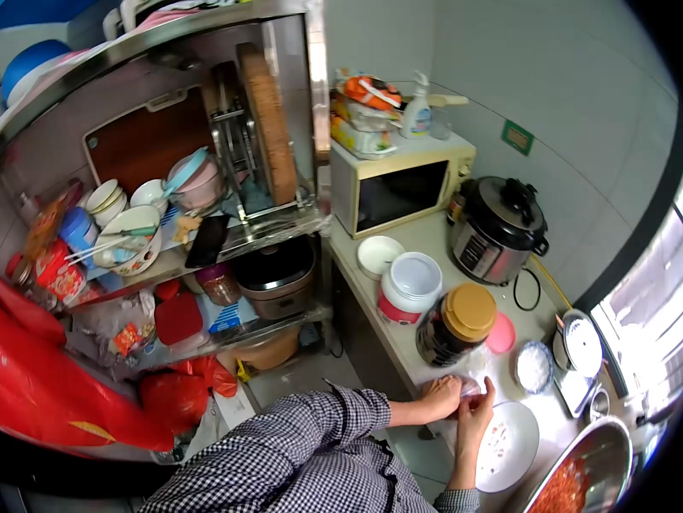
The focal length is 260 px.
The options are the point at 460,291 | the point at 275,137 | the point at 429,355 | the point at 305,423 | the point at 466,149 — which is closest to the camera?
the point at 305,423

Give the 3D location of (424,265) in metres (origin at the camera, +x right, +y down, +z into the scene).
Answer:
(0.208, 0.022, 0.631)

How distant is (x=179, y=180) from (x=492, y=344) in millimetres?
874

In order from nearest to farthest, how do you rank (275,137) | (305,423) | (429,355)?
1. (305,423)
2. (275,137)
3. (429,355)

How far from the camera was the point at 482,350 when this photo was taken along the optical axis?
0.558 metres

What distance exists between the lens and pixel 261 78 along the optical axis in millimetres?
332

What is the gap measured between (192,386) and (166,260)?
62.2 centimetres

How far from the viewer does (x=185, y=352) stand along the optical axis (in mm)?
765

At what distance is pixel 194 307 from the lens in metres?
0.800

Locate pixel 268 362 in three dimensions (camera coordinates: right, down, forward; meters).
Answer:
(-0.330, 0.501, 1.134)

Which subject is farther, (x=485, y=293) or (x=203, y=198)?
(x=203, y=198)

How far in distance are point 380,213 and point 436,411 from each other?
0.781 m

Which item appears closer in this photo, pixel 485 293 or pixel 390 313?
pixel 485 293

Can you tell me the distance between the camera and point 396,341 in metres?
0.618

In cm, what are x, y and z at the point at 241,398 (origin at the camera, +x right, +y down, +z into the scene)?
(-43.2, 65.4, 101.3)

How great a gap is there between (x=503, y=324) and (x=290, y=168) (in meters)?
0.679

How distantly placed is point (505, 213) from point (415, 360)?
440 millimetres

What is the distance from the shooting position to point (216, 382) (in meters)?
0.890

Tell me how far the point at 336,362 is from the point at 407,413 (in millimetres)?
1039

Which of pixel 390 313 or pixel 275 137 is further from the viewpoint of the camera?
pixel 390 313

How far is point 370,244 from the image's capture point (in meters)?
0.730

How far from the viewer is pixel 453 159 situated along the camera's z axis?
70.1cm

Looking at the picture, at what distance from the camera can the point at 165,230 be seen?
21.55 inches
